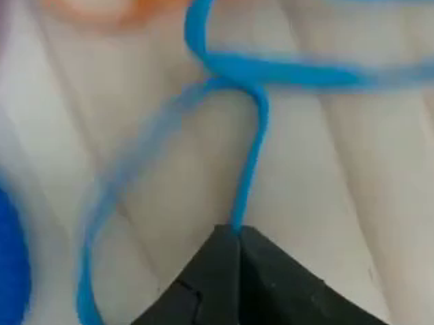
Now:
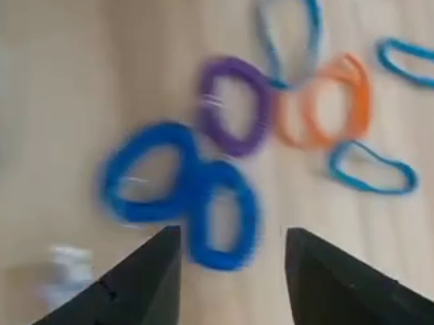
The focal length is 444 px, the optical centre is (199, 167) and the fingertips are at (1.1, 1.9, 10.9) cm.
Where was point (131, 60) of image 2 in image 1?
out of view
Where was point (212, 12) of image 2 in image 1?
out of view
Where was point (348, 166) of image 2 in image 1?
[269, 37]
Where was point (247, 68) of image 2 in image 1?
out of view
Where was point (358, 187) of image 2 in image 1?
[313, 84]
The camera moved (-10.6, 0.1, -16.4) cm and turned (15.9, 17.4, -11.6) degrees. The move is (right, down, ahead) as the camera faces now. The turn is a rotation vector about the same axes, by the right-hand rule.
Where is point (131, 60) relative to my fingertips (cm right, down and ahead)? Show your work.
Match in image 1: out of view, so can't triangulate
Depth ≈ 22.7 cm
Right of the camera = (x − centre x) × depth / focal length = (131 − 199) × 22.7 / 444 = -3.5 cm
Down from the camera = (y − centre y) × depth / focal length = (60 − 167) × 22.7 / 444 = -5.5 cm
Offset = (right, down, depth) − fingertips = (-3.5, -5.5, 22.7) − (1.1, 1.9, 10.9) = (-4.6, -7.4, 11.8) cm
Would closing now pinch that exact spot? no
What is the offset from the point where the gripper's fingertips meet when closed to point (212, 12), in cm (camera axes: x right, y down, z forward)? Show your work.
Match in image 1: out of view, so can't triangulate
Depth ≈ 24.9 cm
Right of the camera = (x − centre x) × depth / focal length = (212 − 199) × 24.9 / 444 = 0.7 cm
Down from the camera = (y − centre y) × depth / focal length = (12 − 167) × 24.9 / 444 = -8.7 cm
Offset = (right, down, depth) − fingertips = (0.7, -8.7, 24.9) − (1.1, 1.9, 10.9) = (-0.4, -10.6, 14.0) cm
Would closing now pinch that exact spot? no
